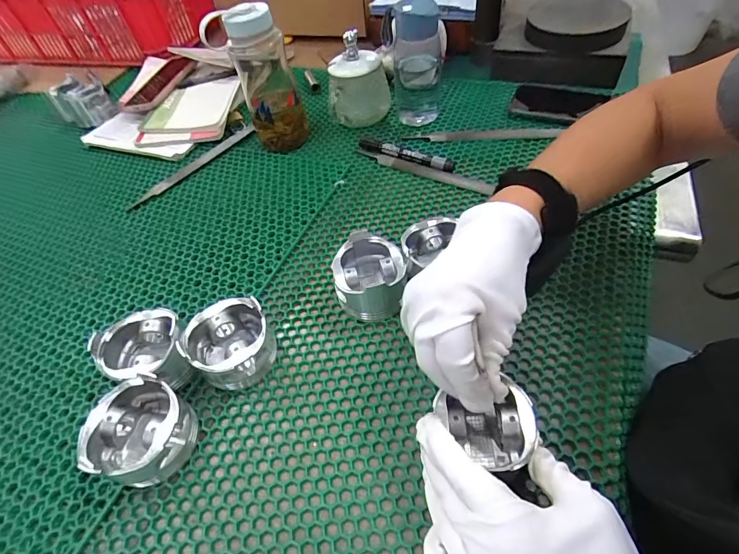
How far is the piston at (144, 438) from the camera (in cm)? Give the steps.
Edges: (78, 433), (198, 433)
Physical size ~ 9.6 cm
Size in pixels = 198 - 78 = 120 px
Focal length ~ 390 px
Distance from the camera = focal length * physical size / size in pixels = 390 * 9.6 / 120 = 31.2 cm
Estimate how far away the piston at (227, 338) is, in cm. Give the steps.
Edges: (180, 354), (263, 312)
Physical size ~ 8.5 cm
Size in pixels = sqrt((263 - 180)**2 + (354 - 312)**2) = 93 px
Distance from the camera = focal length * physical size / size in pixels = 390 * 8.5 / 93 = 35.6 cm
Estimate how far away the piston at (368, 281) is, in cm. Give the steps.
Edges: (364, 229), (364, 322)
Physical size ~ 9.3 cm
Size in pixels = 322 - 229 = 93 px
Distance from the camera = focal length * physical size / size in pixels = 390 * 9.3 / 93 = 39.0 cm
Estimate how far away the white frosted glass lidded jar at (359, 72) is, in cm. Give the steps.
Edges: (351, 29), (363, 127)
Physical size ~ 14.7 cm
Size in pixels = sqrt((363 - 351)**2 + (127 - 29)**2) = 99 px
Distance from the camera = focal length * physical size / size in pixels = 390 * 14.7 / 99 = 57.9 cm
